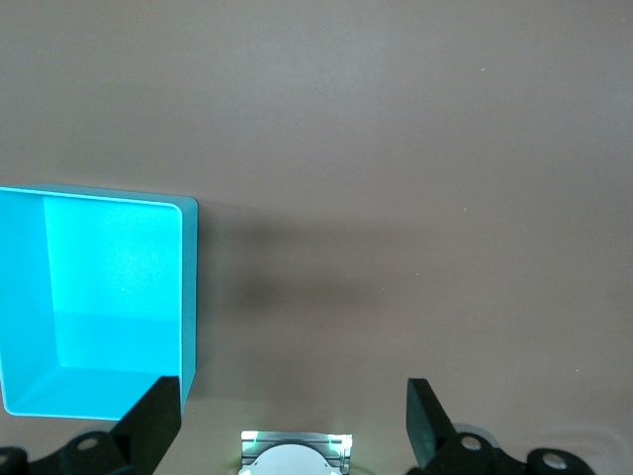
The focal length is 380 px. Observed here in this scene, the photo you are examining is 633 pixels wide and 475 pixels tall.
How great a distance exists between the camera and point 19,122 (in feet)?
1.710

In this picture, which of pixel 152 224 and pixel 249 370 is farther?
pixel 249 370

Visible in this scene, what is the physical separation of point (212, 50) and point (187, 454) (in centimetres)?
66.0

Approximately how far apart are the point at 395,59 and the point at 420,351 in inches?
17.65

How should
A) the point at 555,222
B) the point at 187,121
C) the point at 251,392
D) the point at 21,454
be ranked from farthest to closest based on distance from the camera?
the point at 251,392 → the point at 555,222 → the point at 187,121 → the point at 21,454

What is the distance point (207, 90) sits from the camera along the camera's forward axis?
518 millimetres

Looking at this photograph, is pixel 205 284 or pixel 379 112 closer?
pixel 379 112

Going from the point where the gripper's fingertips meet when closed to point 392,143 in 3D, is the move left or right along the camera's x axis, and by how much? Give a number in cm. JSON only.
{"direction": "right", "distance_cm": 11.3}

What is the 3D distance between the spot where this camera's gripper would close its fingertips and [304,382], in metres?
0.509

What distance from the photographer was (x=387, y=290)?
0.603 metres

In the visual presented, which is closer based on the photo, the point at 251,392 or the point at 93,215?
the point at 93,215

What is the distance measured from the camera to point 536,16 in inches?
19.93

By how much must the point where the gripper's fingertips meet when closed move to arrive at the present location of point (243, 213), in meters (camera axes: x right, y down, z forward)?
(-0.101, -0.104, 0.400)

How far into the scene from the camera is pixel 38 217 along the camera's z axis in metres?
0.538

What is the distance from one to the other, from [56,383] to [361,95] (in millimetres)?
620

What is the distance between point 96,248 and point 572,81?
2.375ft

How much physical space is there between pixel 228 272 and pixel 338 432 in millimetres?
348

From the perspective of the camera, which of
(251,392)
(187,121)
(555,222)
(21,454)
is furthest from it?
(251,392)

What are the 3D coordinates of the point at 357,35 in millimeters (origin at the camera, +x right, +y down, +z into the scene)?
(50, -274, 506)

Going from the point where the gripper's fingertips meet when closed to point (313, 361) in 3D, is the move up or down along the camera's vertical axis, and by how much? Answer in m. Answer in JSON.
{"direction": "down", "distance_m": 0.135}

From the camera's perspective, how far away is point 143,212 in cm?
55.5

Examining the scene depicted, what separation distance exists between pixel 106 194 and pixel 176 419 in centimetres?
42.6

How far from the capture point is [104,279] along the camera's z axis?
0.579 metres

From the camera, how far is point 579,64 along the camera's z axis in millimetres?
524

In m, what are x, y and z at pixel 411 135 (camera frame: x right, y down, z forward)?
(0.131, -0.151, 0.542)

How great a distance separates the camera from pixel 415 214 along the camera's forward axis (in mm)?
572

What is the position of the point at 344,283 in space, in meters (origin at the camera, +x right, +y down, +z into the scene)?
(0.039, 0.065, 0.597)
